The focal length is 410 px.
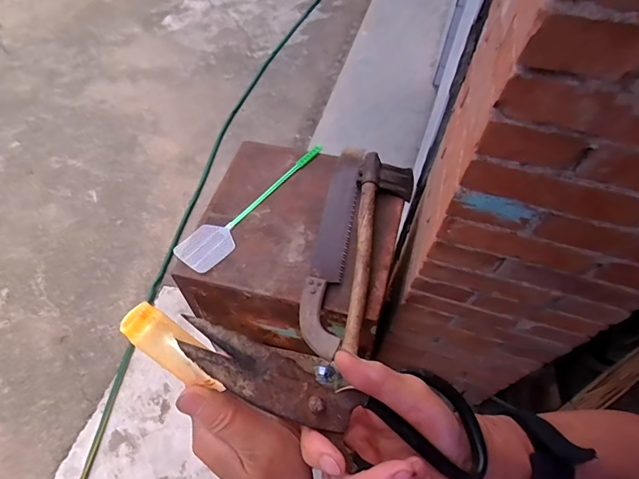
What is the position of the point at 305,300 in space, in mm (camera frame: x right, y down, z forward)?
(-28, 121, 784)

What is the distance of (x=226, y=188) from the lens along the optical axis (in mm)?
974

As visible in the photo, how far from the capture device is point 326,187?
982 mm

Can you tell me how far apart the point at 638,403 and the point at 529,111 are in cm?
97.9

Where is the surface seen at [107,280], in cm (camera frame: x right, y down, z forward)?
(-87.1, 16.9, 162.6)

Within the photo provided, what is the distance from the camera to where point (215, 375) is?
20.0 centimetres

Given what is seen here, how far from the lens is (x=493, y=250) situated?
2.216 ft

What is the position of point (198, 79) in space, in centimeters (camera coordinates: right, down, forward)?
(-66.9, -86.9, 228.7)

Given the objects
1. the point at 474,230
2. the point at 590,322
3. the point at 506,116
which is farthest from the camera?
the point at 590,322

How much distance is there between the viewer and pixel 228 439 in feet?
0.688

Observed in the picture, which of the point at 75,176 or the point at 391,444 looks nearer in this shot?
the point at 391,444

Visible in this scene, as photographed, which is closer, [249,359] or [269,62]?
[249,359]

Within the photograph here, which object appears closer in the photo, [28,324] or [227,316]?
[227,316]

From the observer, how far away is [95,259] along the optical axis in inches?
66.42

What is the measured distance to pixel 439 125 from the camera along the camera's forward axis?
3.104 ft

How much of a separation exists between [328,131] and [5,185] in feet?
5.056

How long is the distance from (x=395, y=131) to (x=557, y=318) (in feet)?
4.385

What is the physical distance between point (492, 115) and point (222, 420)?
450mm

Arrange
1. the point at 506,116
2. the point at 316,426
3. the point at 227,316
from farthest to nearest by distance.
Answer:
1. the point at 227,316
2. the point at 506,116
3. the point at 316,426

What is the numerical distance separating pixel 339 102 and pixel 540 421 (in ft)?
6.263

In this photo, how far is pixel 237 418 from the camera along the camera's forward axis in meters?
0.210

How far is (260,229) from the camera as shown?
2.989 ft

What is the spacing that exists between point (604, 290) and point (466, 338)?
0.331 m
